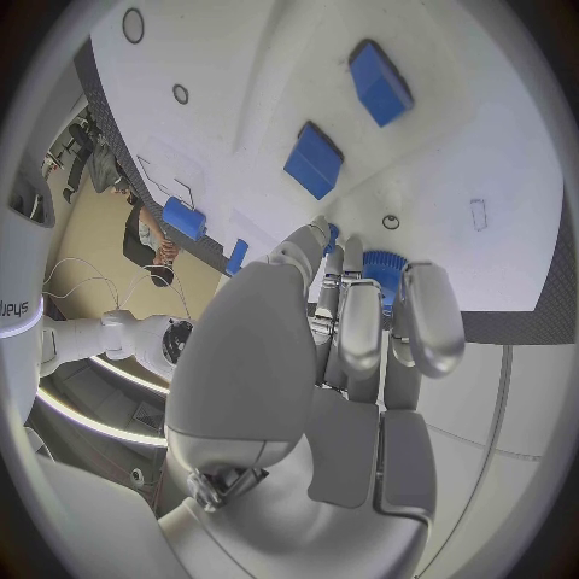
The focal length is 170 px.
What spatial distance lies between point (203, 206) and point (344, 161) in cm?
19.0

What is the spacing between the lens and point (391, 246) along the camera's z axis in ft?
0.347

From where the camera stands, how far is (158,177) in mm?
120

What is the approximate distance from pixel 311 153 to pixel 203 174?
119 millimetres

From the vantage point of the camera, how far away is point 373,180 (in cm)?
7.3

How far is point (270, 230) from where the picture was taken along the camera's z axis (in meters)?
0.168

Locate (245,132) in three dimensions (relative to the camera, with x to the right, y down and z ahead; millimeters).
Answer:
(-27, -74, 76)

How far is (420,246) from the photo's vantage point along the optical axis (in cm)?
9.0

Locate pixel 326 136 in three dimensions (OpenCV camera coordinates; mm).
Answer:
(15, -55, 60)

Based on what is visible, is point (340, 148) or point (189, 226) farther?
point (189, 226)

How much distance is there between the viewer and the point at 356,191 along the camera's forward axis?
84 mm

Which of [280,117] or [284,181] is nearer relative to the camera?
[280,117]

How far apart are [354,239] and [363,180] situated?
51 millimetres

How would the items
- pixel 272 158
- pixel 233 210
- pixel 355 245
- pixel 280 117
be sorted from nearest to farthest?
pixel 280 117
pixel 272 158
pixel 355 245
pixel 233 210

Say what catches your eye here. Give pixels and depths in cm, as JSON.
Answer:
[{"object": "blue gear", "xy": [385, 269], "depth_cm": 11.3}]

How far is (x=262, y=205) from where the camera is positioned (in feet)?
0.448

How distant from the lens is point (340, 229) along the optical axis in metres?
0.119

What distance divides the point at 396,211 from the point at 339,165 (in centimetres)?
4.4
